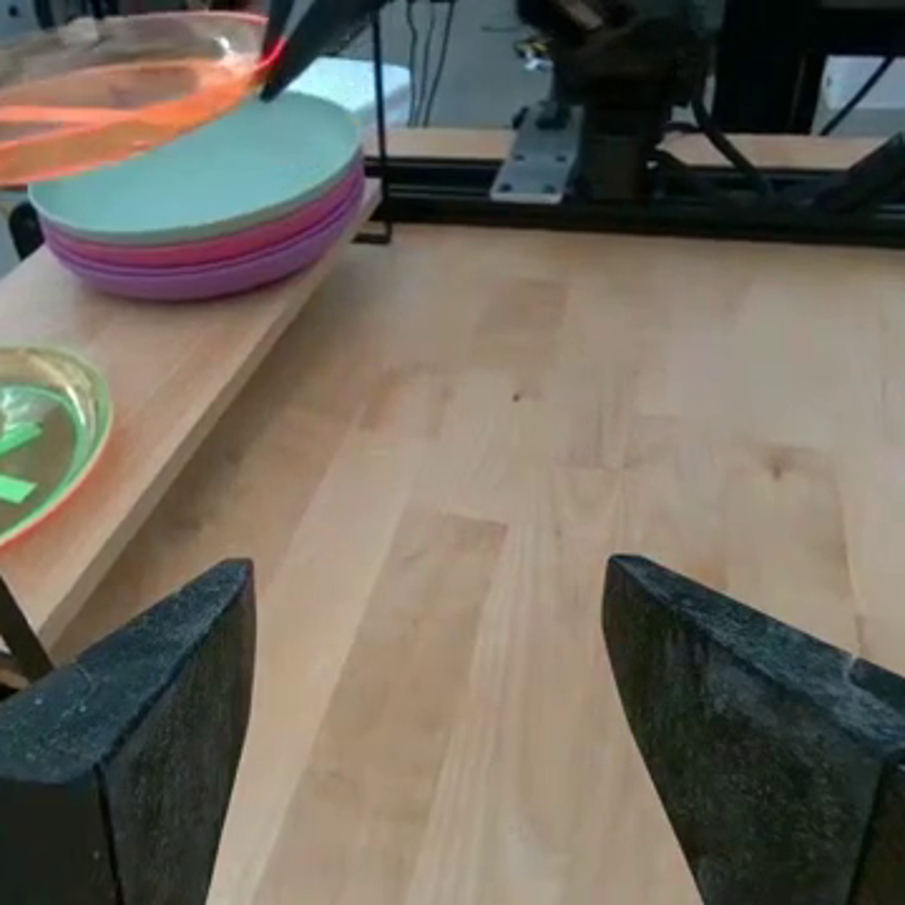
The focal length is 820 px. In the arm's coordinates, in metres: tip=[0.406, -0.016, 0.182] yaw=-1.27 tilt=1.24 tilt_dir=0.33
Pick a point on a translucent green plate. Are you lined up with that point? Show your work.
Translucent green plate: at (11, 436)
Where the gripper would land if lowered straight down: below the image
Gap right in the image ≈ -0.182 m
Gap up in the image ≈ 0.227 m
Image right, in the arm's axes = (cos(yaw), sin(yaw)) = (cos(-1.27), sin(-1.27)) = (0.296, -0.955)
Image up, in the arm's axes = (-sin(yaw), cos(yaw)) = (0.955, 0.296)
Move = gap right × image right + gap up × image up = -0.182 × (0.296, -0.955) + 0.227 × (0.955, 0.296) = (0.163, 0.241) m
Goal = tip + move = (0.406, -0.016) + (0.163, 0.241) = (0.569, 0.225) m
Distance to move = √(0.163² + 0.241²) = 0.291 m
Lined up (within 0.02 m)? 0.291 ≥ 0.02, so no
